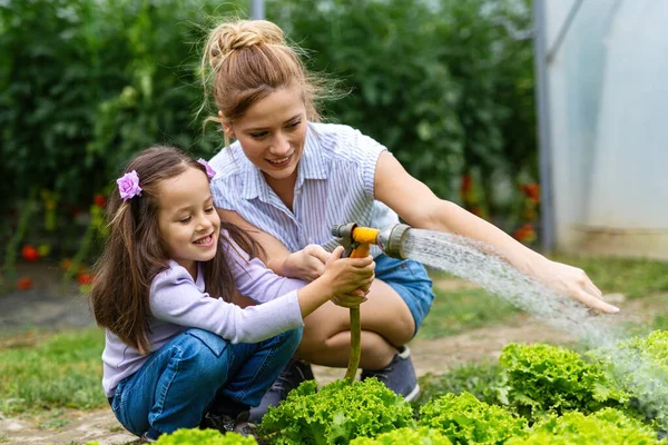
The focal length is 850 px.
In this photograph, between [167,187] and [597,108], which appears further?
[597,108]

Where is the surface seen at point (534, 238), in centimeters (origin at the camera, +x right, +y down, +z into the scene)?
(205, 16, 868)

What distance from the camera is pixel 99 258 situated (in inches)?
114

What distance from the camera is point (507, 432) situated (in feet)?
7.79

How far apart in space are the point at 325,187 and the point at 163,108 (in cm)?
373

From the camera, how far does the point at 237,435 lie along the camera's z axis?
6.85ft

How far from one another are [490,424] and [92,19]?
553 centimetres

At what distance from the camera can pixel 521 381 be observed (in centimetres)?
295

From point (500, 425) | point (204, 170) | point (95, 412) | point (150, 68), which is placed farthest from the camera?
point (150, 68)

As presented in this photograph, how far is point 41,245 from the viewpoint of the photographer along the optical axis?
7.48 m

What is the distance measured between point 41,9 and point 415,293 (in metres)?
4.69

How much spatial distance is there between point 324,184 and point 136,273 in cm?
85

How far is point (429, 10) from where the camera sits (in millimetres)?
7926

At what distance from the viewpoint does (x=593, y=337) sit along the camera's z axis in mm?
2768

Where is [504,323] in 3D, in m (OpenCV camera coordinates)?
(1.03, 0.60, 5.11)

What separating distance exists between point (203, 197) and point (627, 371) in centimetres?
149

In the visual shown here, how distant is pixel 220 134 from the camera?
14.8ft

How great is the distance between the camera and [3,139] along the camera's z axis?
688cm

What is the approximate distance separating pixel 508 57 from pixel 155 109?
3.82 m

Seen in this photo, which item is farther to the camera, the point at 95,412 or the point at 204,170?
the point at 95,412

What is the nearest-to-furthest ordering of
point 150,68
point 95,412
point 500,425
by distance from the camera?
point 500,425 < point 95,412 < point 150,68

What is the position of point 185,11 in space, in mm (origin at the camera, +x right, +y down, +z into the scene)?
(-1199, -1702, 6867)
